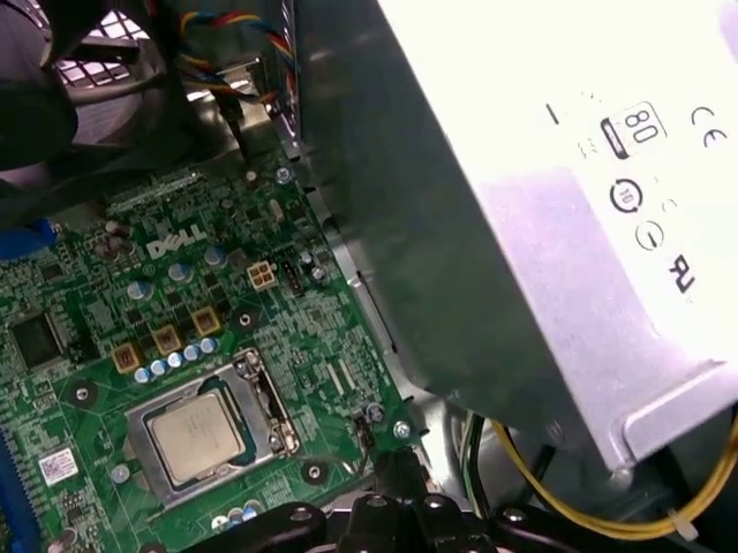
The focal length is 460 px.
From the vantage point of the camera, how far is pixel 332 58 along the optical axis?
0.12 m

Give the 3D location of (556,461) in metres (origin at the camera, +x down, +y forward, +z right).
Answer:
(0.090, 0.228, 0.094)

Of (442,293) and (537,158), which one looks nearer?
(537,158)

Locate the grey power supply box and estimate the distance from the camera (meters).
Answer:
(555, 206), 0.080 meters

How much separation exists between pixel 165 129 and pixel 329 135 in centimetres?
5.4

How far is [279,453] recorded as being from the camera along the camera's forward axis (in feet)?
0.66

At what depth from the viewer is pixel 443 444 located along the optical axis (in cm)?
22.2

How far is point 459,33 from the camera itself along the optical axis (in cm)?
8.2

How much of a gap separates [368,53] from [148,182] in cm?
15.4

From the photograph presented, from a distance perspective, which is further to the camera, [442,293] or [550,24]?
[442,293]

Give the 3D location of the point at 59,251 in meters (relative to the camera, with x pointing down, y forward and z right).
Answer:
(-0.014, 0.202, -0.139)

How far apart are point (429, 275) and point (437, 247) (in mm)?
17

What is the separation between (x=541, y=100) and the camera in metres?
0.08

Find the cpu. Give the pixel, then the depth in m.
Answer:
(197, 429), 0.195 m

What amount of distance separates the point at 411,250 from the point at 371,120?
3.7 cm

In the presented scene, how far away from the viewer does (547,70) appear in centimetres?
8.3

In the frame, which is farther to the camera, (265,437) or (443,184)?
(265,437)

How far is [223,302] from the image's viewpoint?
0.684 ft

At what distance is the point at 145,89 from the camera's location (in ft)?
0.43
